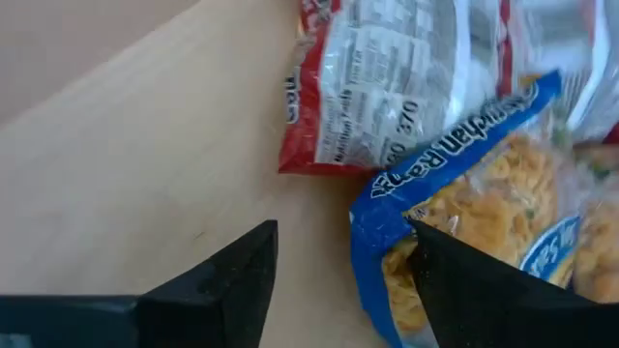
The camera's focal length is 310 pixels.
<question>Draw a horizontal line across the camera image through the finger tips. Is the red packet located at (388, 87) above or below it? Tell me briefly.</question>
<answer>In the camera image, the red packet located at (388, 87) is above the finger tips.</answer>
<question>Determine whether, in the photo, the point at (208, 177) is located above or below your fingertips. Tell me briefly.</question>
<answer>In the photo, the point at (208, 177) is above the fingertips.</answer>
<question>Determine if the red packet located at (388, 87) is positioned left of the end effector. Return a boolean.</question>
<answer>False</answer>
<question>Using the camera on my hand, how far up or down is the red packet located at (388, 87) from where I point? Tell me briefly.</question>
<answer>1.9 inches up in the wrist view.</answer>
